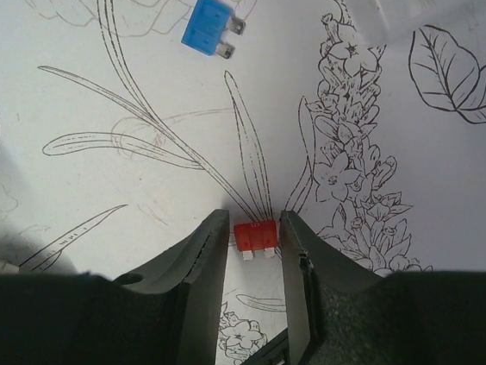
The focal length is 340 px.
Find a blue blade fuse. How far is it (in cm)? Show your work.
Location: (211, 18)
Opposite edges: (202, 53), (224, 6)
Size in pixels = √((224 - 202)² + (53 - 6)²) = 52 px
True size ≈ 1.9 cm
Distance = focal length × true size / size in pixels = 340 × 1.9 / 52 = 12.4 cm
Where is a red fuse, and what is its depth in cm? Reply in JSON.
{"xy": [253, 236], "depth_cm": 15.3}
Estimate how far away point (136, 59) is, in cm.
13.1
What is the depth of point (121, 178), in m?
0.145
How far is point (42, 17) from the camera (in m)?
0.125
